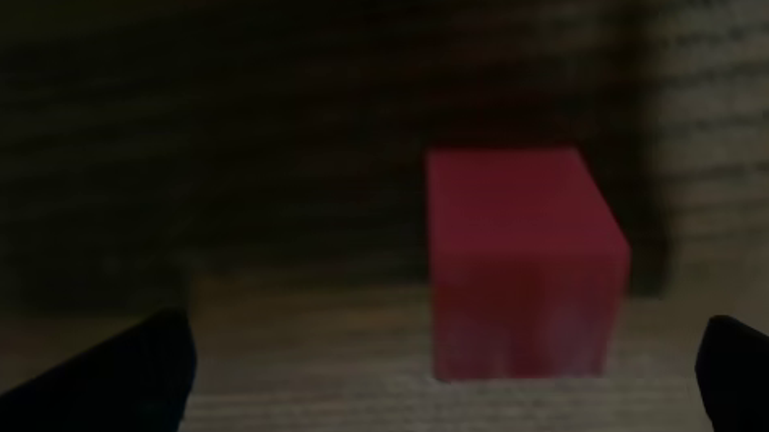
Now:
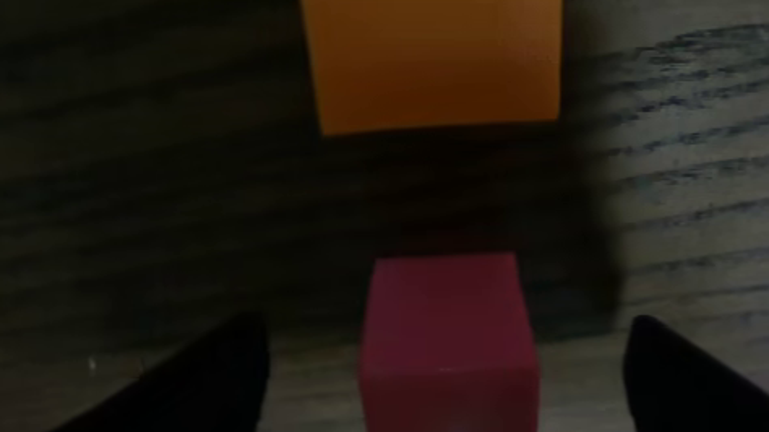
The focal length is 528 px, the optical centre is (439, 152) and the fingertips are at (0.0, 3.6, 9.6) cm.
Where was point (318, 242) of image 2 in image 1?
[364, 133]
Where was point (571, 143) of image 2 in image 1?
[647, 28]
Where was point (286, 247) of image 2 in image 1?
[328, 138]
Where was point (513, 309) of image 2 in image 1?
[588, 200]
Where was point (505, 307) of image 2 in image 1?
[579, 199]
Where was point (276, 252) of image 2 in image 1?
[317, 143]
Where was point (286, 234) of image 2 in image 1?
[329, 122]
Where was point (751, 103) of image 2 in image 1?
out of view
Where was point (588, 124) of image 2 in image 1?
[666, 6]
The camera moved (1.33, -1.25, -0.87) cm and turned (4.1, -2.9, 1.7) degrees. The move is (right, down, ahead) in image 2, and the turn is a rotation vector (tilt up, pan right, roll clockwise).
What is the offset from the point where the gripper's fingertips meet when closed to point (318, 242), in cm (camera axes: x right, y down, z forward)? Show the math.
In image 1: (364, 133)
Lens distortion: small
Corrected for the turn = (364, 133) rotated by (-4.1, 2.9, -1.7) degrees = (391, 173)
Disparity in x = 391 - 318 = 73 px
Pixels from centre = 391 - 439 = -48 px
Depth = (focal length × move right - pixels from centre × move ahead) / disparity = (528 × 1.33 - (-48) × (-0.87)) / 73 = (702.24 - 41.76) / 73 = 660.48 / 73 = 9.0 cm
Right of the camera = (x - centre x) × depth / focal length = (318 - 439) × 9.0 / 528 = -2.1 cm
Down from the camera = (y - centre y) × depth / focal length = (242 - 152) × 9.0 / 528 = 1.5 cm
From the fingertips = (right, down, depth) - fingertips = (-2.1, 1.5, 9.0) - (0.0, 3.6, 9.6) = (-2.1, -2.1, -0.6) cm
Would the fingertips close on that exact spot? no
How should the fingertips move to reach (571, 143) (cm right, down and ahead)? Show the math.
In image 1: (647, 28)
Lens distortion: small
Corrected for the turn = (647, 28) rotated by (-4.1, 2.9, -1.7) degrees = (672, 59)
Disparity in x = 672 - 571 = 101 px
Pixels from centre = 672 - 439 = 233 px
Depth = (focal length × move right - pixels from centre × move ahead) / disparity = (528 × 1.33 - 233 × (-0.87)) / 101 = (702.24 - (-202.71)) / 101 = 904.95 / 101 = 9.0 cm
Right of the camera = (x - centre x) × depth / focal length = (571 - 439) × 9.0 / 528 = 2.2 cm
Down from the camera = (y - centre y) × depth / focal length = (143 - 152) × 9.0 / 528 = -0.2 cm
From the fingertips = (right, down, depth) - fingertips = (2.2, -0.2, 9.0) - (0.0, 3.6, 9.6) = (2.2, -3.8, -0.6) cm
Would the fingertips close on that exact spot? no
